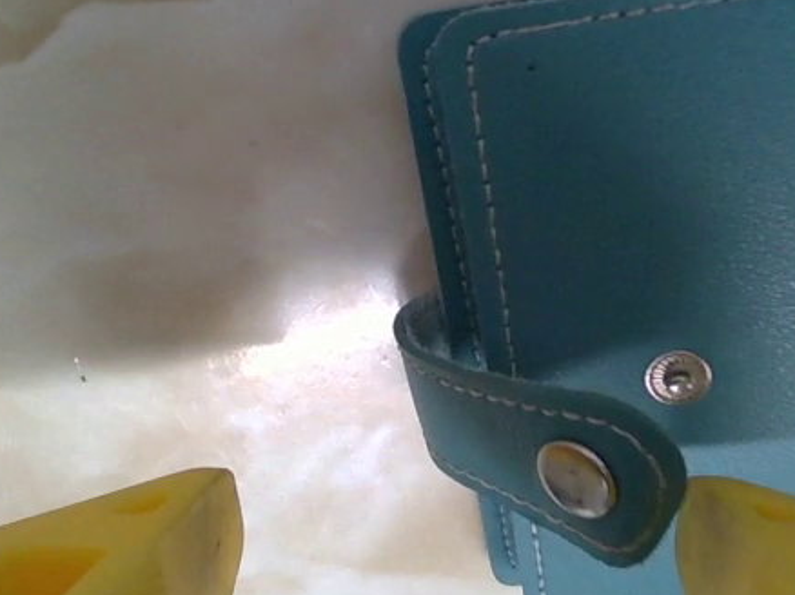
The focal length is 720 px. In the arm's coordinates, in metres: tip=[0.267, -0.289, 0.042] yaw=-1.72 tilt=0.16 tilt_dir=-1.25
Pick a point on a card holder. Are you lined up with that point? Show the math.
Card holder: at (739, 207)
Where the gripper would land: (457, 490)
Error right in the picture ≈ 0.036 m
Error up in the picture ≈ 0.038 m
Picture right, in the arm's axes = (cos(yaw), sin(yaw)) = (cos(-1.72), sin(-1.72)) = (-0.149, -0.989)
Picture up, in the arm's axes = (-sin(yaw), cos(yaw)) = (0.989, -0.149)
Move = error right × picture right + error up × picture up = 0.036 × (-0.149, -0.989) + 0.038 × (0.989, -0.149) = (0.032, -0.041) m
New position = tip + move = (0.267, -0.289) + (0.032, -0.041) = (0.299, -0.330) m
Length of the move = √(0.032² + (-0.041)²) = 0.052 m
Lined up (within 0.02 m)? 0.052 ≥ 0.02, so no
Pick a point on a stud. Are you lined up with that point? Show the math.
Stud: at (679, 378)
Where the gripper would land: (457, 490)
Error right in the picture ≈ 0.031 m
Error up in the picture ≈ 0.013 m
Picture right, in the arm's axes = (cos(yaw), sin(yaw)) = (cos(-1.72), sin(-1.72)) = (-0.149, -0.989)
Picture up, in the arm's axes = (-sin(yaw), cos(yaw)) = (0.989, -0.149)
Move = error right × picture right + error up × picture up = 0.031 × (-0.149, -0.989) + 0.013 × (0.989, -0.149) = (0.008, -0.033) m
New position = tip + move = (0.267, -0.289) + (0.008, -0.033) = (0.275, -0.322) m
Length of the move = √(0.008² + (-0.033)²) = 0.034 m
Lined up (within 0.02 m)? 0.034 ≥ 0.02, so no
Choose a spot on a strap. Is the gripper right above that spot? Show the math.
Strap: at (503, 432)
Where the gripper would land: (457, 490)
Error right in the picture ≈ 0.005 m
Error up in the picture ≈ 0.013 m
Picture right, in the arm's axes = (cos(yaw), sin(yaw)) = (cos(-1.72), sin(-1.72)) = (-0.149, -0.989)
Picture up, in the arm's axes = (-sin(yaw), cos(yaw)) = (0.989, -0.149)
Move = error right × picture right + error up × picture up = 0.005 × (-0.149, -0.989) + 0.013 × (0.989, -0.149) = (0.012, -0.007) m
New position = tip + move = (0.267, -0.289) + (0.012, -0.007) = (0.279, -0.296) m
Length of the move = √(0.012² + (-0.007)²) = 0.014 m
Lined up (within 0.02 m)? 0.014 < 0.02, so yes
